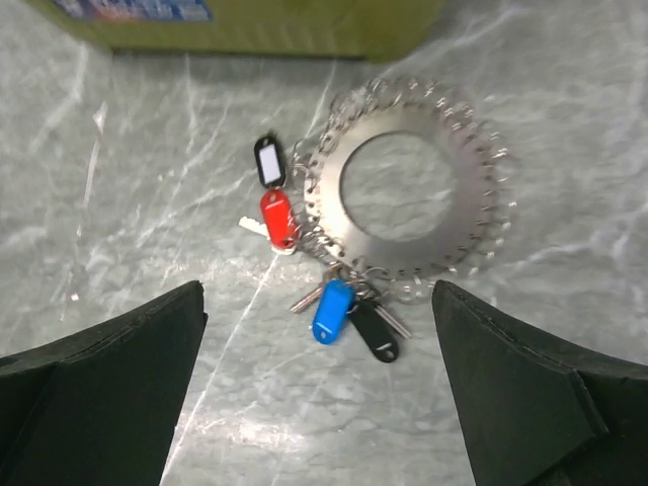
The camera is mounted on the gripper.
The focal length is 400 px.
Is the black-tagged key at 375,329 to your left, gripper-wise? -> Nope
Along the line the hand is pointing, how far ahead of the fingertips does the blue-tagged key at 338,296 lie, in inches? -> 2.5 in more.
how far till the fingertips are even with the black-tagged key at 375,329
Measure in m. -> It's 0.047 m.
